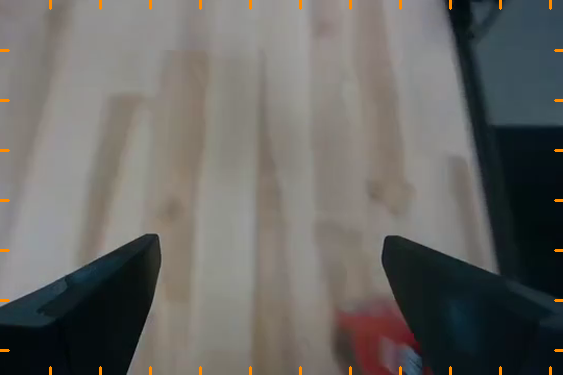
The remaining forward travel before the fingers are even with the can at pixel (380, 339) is 4cm.
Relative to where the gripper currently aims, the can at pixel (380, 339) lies 6cm to the right and 7cm down.
